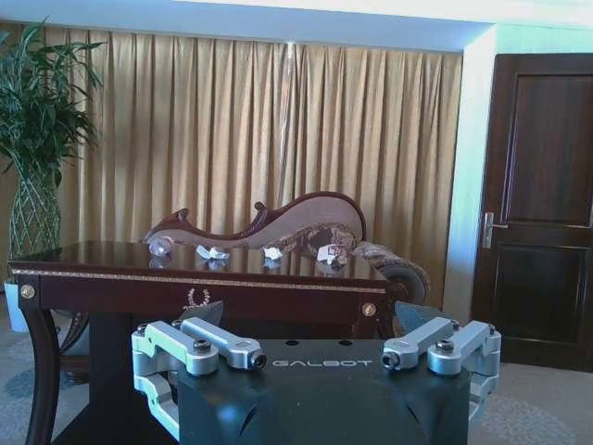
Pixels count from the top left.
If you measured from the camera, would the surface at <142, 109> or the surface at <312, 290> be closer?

From the camera's viewpoint, the closer of the surface at <142, 109> and the surface at <312, 290> is the surface at <312, 290>.

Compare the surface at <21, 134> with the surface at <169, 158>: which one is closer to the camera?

Comparing how far the surface at <21, 134> and the surface at <169, 158> are from the camera, the nearer is the surface at <21, 134>.

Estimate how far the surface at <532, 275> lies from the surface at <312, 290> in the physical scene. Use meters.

The surface at <532, 275> lies at a distance from the surface at <312, 290> of about 1.94m.

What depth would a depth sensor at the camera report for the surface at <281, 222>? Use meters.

Looking through the camera, the surface at <281, 222> is about 2.73m away.

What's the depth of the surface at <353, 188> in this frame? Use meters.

The estimated depth of the surface at <353, 188> from the camera is 3.33m.

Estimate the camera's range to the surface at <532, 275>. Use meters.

The surface at <532, 275> sits 2.36m from the camera.

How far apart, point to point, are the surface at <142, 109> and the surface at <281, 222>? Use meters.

The surface at <142, 109> and the surface at <281, 222> sit about 1.65m from each other.

